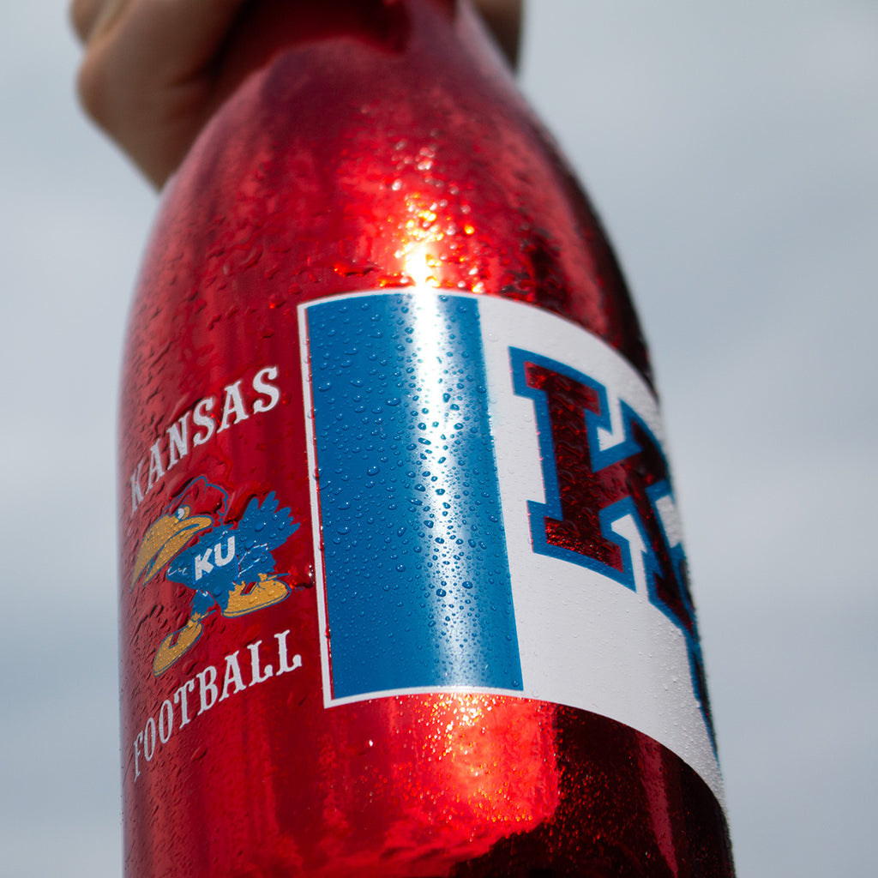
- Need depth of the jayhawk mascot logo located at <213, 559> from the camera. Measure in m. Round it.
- 0.25 meters
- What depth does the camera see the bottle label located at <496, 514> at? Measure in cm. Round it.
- 25 centimeters
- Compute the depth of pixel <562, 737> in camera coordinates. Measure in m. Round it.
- 0.24 meters
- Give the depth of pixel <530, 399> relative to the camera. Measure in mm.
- 259 millimeters
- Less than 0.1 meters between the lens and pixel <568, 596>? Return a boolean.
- false
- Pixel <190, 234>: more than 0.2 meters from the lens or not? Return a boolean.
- true
